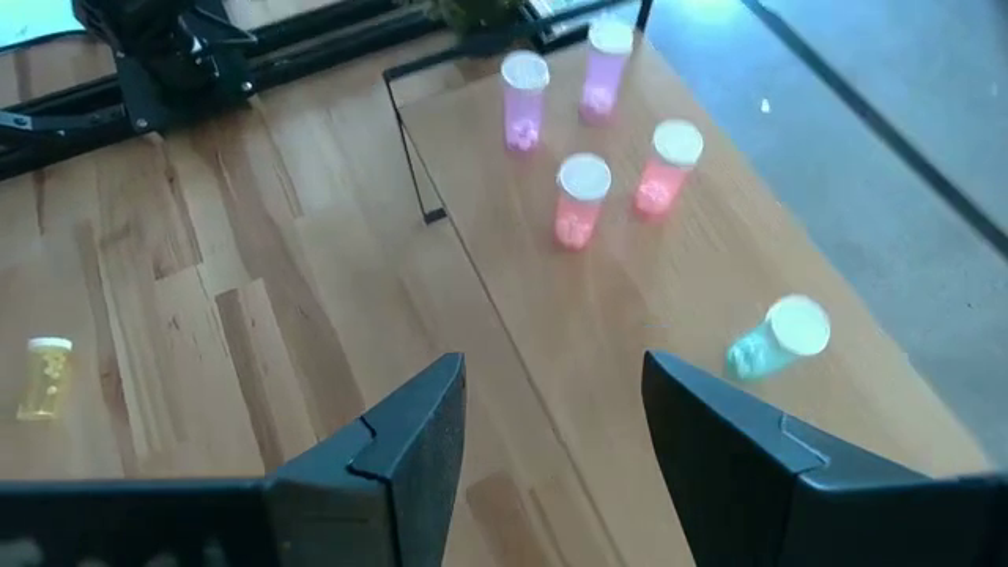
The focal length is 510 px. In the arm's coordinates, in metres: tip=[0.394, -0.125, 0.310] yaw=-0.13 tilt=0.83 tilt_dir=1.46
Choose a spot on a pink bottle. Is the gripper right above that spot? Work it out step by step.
Pink bottle: pixel (678, 140)
Spot straight below the gripper: (534, 496)
Error right in the picture ~ 0.075 m
Error up in the picture ~ 0.160 m
Picture right, in the arm's axes = (cos(yaw), sin(yaw)) = (cos(-0.13), sin(-0.13)) = (0.992, -0.130)
Picture up, in the arm's axes = (-sin(yaw), cos(yaw)) = (0.130, 0.992)
Move = error right * picture right + error up * picture up = 0.075 * (0.992, -0.130) + 0.160 * (0.130, 0.992) = (0.095, 0.149) m
Goal = tip + move = (0.394, -0.125) + (0.095, 0.149) = (0.489, 0.024) m
Distance to move = sqrt(0.095**2 + 0.149**2) = 0.177 m
Lined up (within 0.02 m)? 0.177 >= 0.02, so no
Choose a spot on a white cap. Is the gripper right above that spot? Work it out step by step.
White cap: pixel (586, 175)
Spot straight below the gripper: (534, 496)
Error right in the picture ~ 0.025 m
Error up in the picture ~ 0.136 m
Picture right, in the arm's axes = (cos(yaw), sin(yaw)) = (cos(-0.13), sin(-0.13)) = (0.992, -0.130)
Picture up, in the arm's axes = (-sin(yaw), cos(yaw)) = (0.130, 0.992)
Move = error right * picture right + error up * picture up = 0.025 * (0.992, -0.130) + 0.136 * (0.130, 0.992) = (0.042, 0.132) m
Goal = tip + move = (0.394, -0.125) + (0.042, 0.132) = (0.436, 0.007) m
Distance to move = sqrt(0.042**2 + 0.132**2) = 0.139 m
Lined up (within 0.02 m)? 0.139 >= 0.02, so no
